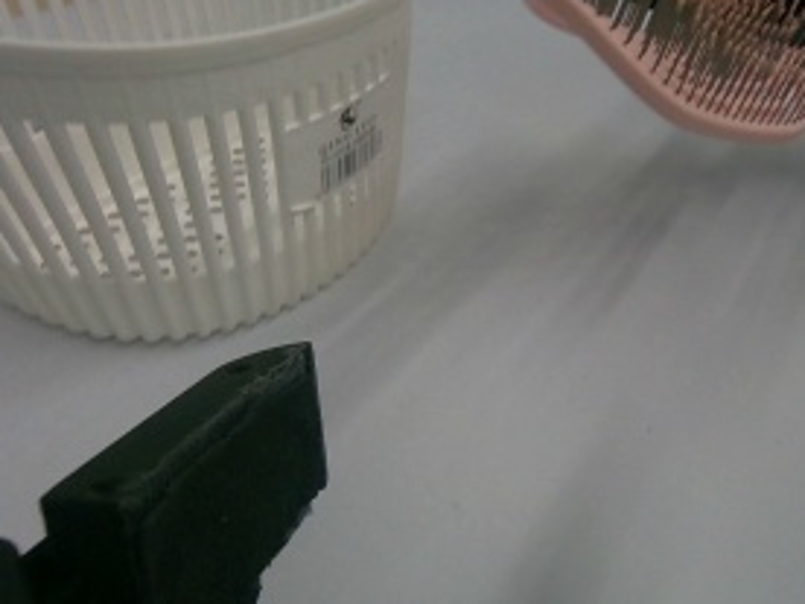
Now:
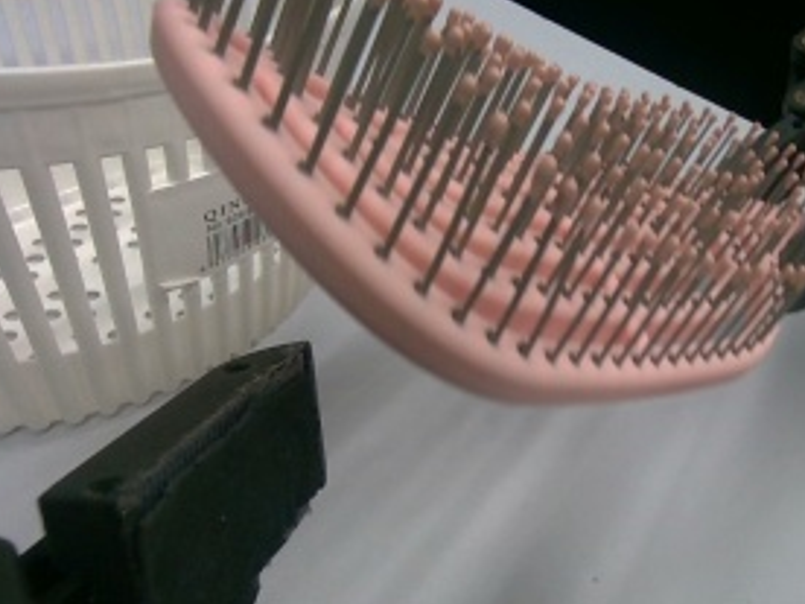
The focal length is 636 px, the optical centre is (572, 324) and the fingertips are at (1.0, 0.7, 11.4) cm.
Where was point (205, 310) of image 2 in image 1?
[319, 232]
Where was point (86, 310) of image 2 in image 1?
[239, 232]
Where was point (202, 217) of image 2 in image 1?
[318, 151]
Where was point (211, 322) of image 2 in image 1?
[322, 242]
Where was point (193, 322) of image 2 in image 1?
[310, 242]
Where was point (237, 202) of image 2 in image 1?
[342, 137]
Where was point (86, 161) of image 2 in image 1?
[245, 109]
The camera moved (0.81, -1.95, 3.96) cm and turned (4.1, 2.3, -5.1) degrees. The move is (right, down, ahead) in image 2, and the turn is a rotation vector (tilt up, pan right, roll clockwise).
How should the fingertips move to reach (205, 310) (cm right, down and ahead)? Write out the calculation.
Match in image 1: (319, 232)
Lens distortion: small
Corrected for the turn = (319, 232) rotated by (-4.1, -2.3, 5.1) degrees = (299, 254)
Shift in x = 299 - 205 = 94 px
Pixels from centre = 299 - 572 = -273 px
Depth = (focal length * move right - pixels from centre * move ahead) / shift = (636 * 0.81 - (-273) * 3.96) / 94 = (515.16 - (-1081.08)) / 94 = 1596.24 / 94 = 17.0 cm
Right of the camera = (x - centre x) * depth / focal length = (205 - 572) * 17.0 / 636 = -9.8 cm
Down from the camera = (y - centre y) * depth / focal length = (310 - 324) * 17.0 / 636 = -0.4 cm
Offset = (right, down, depth) - fingertips = (-9.8, -0.4, 17.0) - (1.0, 0.7, 11.4) = (-10.8, -1.1, 5.6) cm
Would closing now pinch that exact spot? no
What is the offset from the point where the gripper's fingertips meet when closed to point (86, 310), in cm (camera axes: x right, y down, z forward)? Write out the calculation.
Match in image 1: (239, 232)
Lens distortion: small
Corrected for the turn = (239, 232) rotated by (-4.1, -2.3, 5.1) degrees = (217, 246)
Shift in x = 217 - 86 = 131 px
Pixels from centre = 217 - 572 = -355 px
Depth = (focal length * move right - pixels from centre * move ahead) / shift = (636 * 0.81 - (-355) * 3.96) / 131 = (515.16 - (-1405.8)) / 131 = 1920.96 / 131 = 14.7 cm
Right of the camera ≈ -11.4 cm
Down from the camera ≈ -0.3 cm
Offset = (right, down, depth) - fingertips = (-11.4, -0.3, 14.7) - (1.0, 0.7, 11.4) = (-12.4, -1.0, 3.3) cm
Would closing now pinch that exact spot? no
